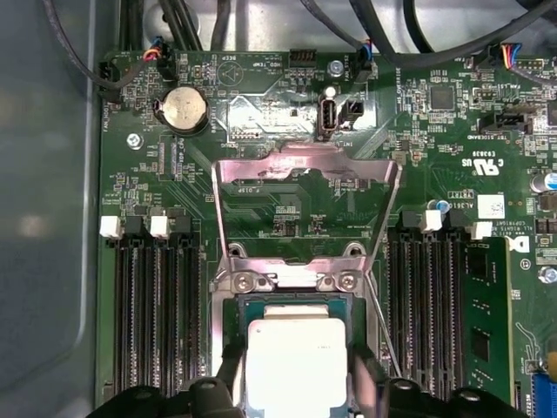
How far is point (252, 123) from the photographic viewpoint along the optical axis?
163 mm

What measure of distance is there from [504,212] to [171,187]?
0.520 ft

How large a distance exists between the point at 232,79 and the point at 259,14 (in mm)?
46

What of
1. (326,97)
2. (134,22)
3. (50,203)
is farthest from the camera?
(134,22)

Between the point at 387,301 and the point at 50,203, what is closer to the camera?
the point at 50,203

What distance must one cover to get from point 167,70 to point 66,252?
0.293ft

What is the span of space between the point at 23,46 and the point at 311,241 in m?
0.130

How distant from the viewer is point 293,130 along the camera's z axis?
163mm

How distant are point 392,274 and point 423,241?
2.1 cm

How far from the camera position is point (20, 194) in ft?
0.367

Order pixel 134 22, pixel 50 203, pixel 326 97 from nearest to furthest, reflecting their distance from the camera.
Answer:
pixel 50 203
pixel 326 97
pixel 134 22

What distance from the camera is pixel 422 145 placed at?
0.539ft

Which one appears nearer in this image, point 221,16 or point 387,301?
point 387,301

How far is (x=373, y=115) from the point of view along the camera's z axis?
0.165m

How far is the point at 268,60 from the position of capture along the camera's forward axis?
0.540 feet

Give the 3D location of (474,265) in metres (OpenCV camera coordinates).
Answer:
(0.085, 0.023, 0.147)

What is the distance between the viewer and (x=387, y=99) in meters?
0.165

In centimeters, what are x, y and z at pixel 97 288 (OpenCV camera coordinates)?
(-8.1, 3.4, 15.5)

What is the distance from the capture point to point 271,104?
163mm

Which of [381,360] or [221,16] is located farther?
[221,16]

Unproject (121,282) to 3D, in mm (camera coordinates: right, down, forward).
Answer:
(-70, 31, 154)

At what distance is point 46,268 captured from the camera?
0.413ft

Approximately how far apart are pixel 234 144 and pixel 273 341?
90 millimetres
